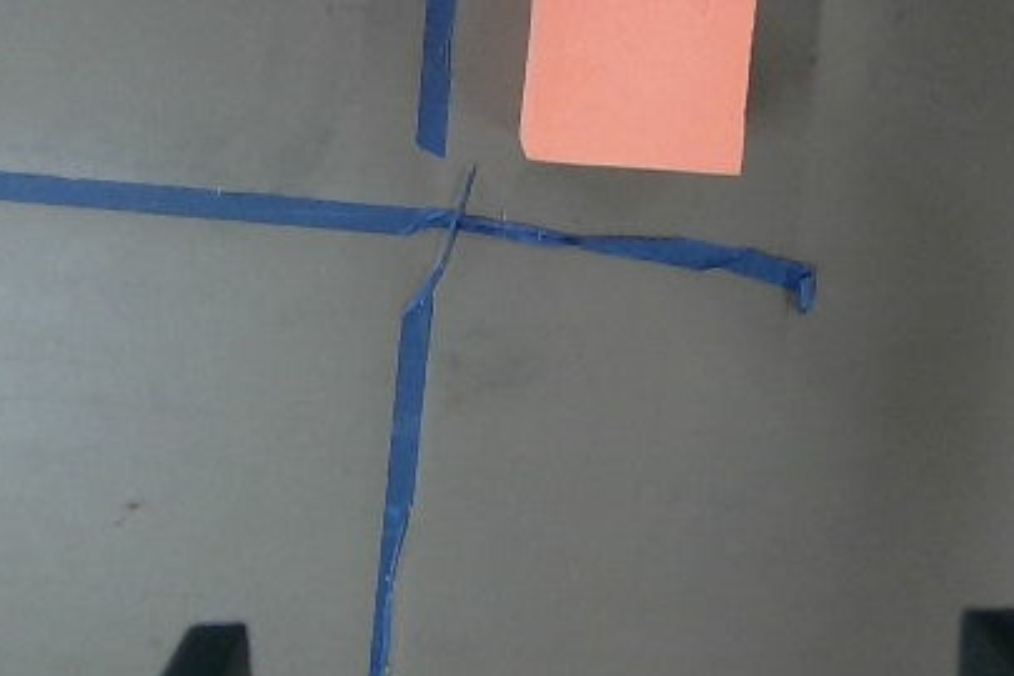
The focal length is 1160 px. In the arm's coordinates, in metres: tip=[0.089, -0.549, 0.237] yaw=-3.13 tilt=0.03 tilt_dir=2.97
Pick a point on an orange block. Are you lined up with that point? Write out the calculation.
Orange block: at (642, 33)
Spot straight below the gripper: (530, 316)
Gap right in the image: about 0.031 m
Gap up in the image: about 0.092 m
Image right, in the arm's axes = (cos(yaw), sin(yaw)) = (cos(-3.13), sin(-3.13)) = (-1.000, -0.012)
Image up, in the arm's axes = (-sin(yaw), cos(yaw)) = (0.012, -1.000)
Move = gap right * image right + gap up * image up = 0.031 * (-1.000, -0.012) + 0.092 * (0.012, -1.000) = (-0.030, -0.092) m
Goal = tip + move = (0.089, -0.549) + (-0.030, -0.092) = (0.059, -0.641) m
Length of the move = sqrt((-0.030)^2 + (-0.092)^2) = 0.097 m
Lined up (within 0.02 m)? 0.097 >= 0.02, so no
